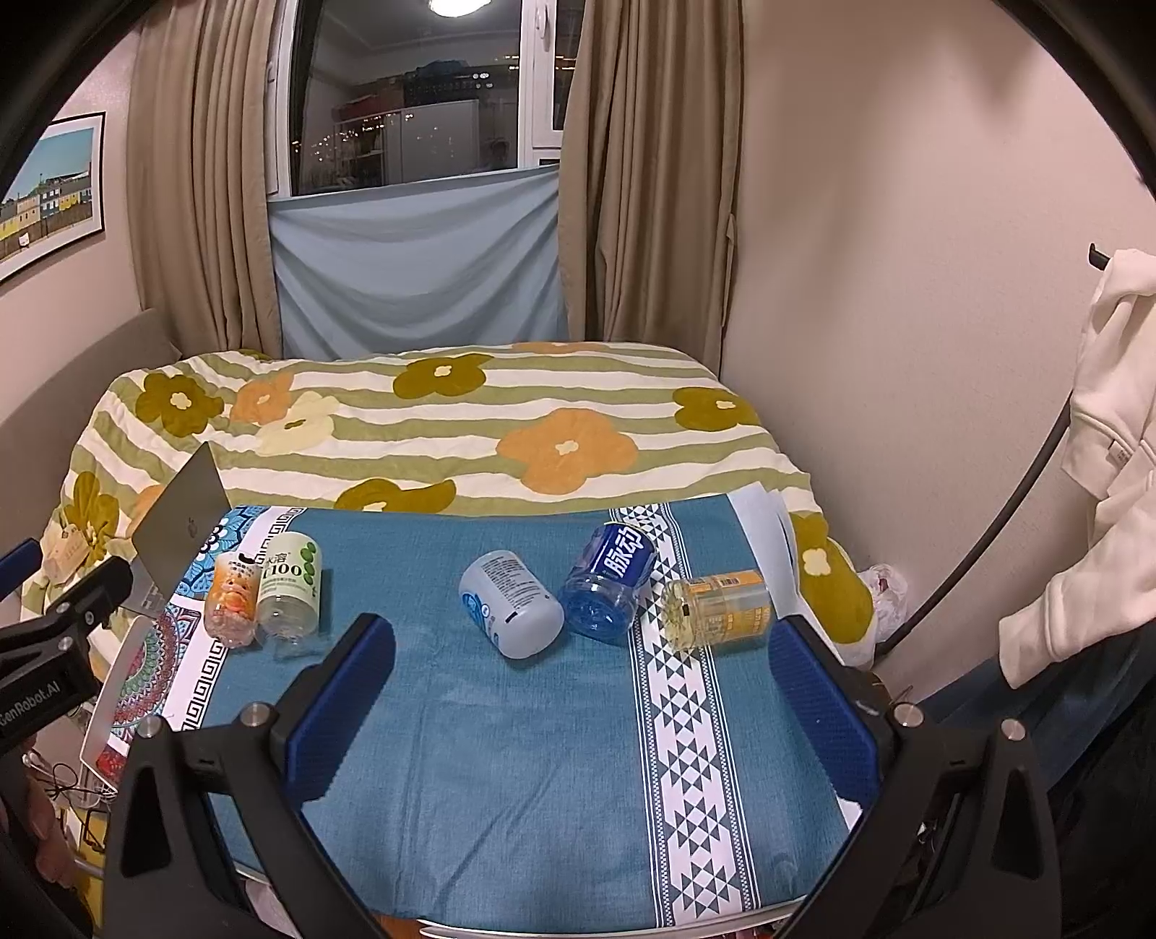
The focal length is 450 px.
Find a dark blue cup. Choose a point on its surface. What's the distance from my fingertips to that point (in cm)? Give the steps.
Where the fingertips would meet: pixel (582, 615), depth ≈ 12.9 cm
Dark blue cup: pixel (607, 589), depth ≈ 34.4 cm
Forward = object depth - fingertip depth = 34.4 - 12.9 = 21.5 cm
Right of the fingertips ≈ 2.2 cm
Down from the fingertips ≈ 4.0 cm
Total distance = sqrt(forward^2 + right^2 + down^2) = sqrt(21.5^2 + 2.2^2 + 4.0^2) = 22.0 cm
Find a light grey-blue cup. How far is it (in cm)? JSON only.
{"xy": [509, 603], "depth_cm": 32.9}
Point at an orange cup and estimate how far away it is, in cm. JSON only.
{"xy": [233, 595], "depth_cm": 31.5}
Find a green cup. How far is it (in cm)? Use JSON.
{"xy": [288, 586], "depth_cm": 32.6}
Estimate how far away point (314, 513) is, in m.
0.488
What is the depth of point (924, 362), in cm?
60.7
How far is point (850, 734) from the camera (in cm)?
6.4
